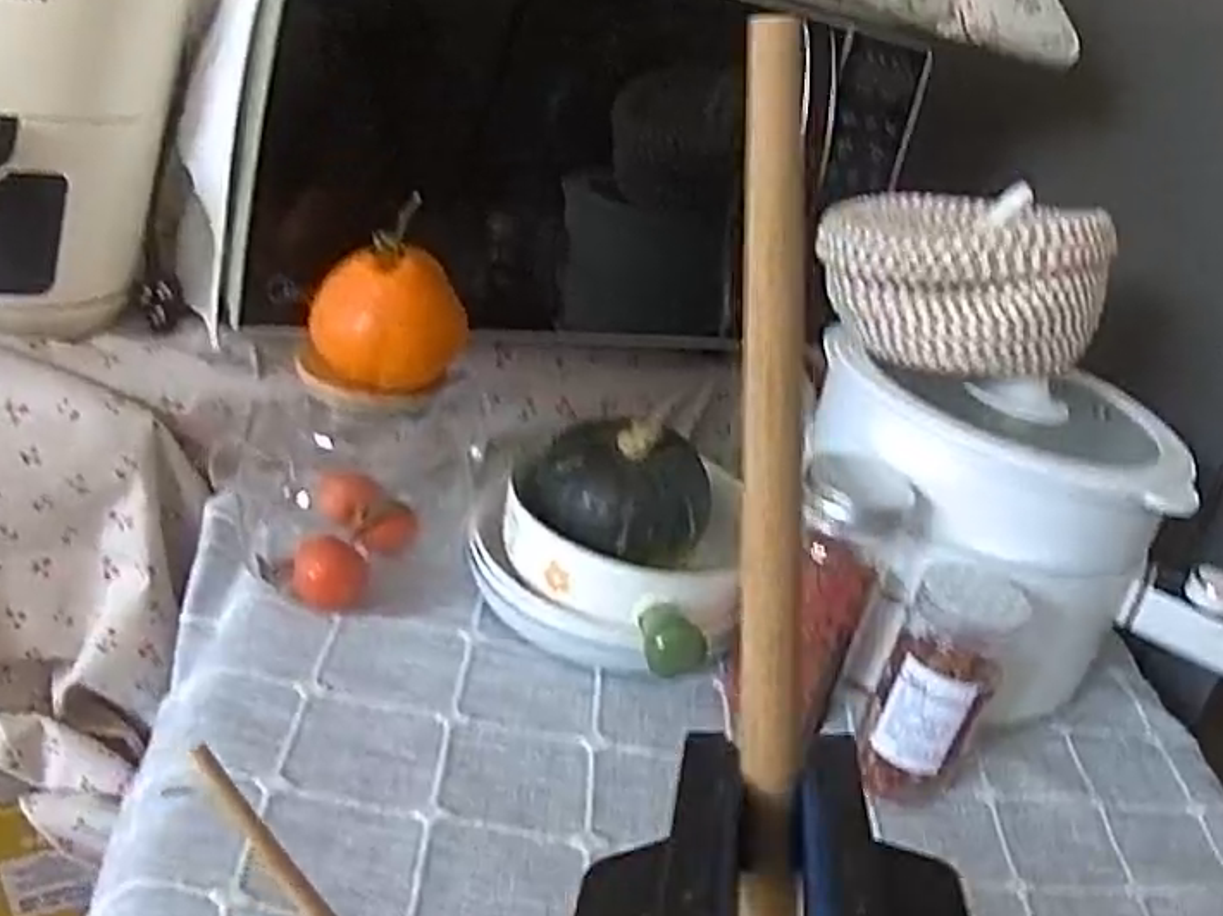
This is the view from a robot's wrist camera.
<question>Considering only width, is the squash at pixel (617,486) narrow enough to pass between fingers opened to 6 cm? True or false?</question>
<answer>false</answer>
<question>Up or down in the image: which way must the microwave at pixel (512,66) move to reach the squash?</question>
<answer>down</answer>
